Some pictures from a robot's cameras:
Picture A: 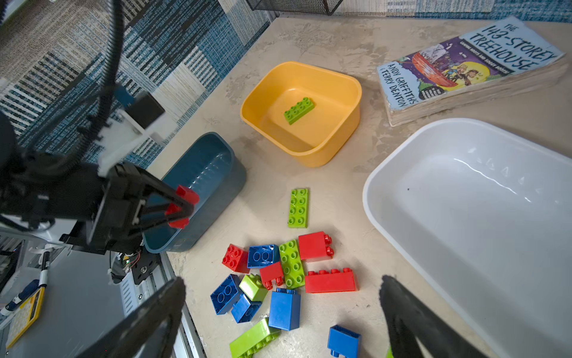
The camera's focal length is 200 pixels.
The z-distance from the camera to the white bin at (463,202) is 0.258 metres.
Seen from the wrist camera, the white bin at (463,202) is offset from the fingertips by 0.231 metres to the right.
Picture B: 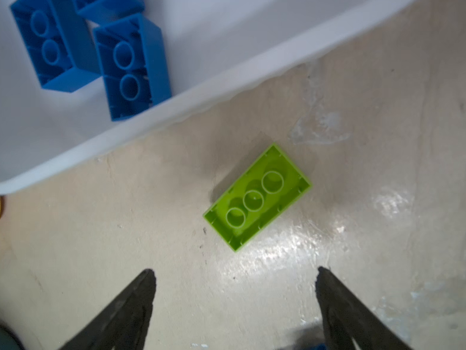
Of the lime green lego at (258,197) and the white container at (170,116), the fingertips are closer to the lime green lego.
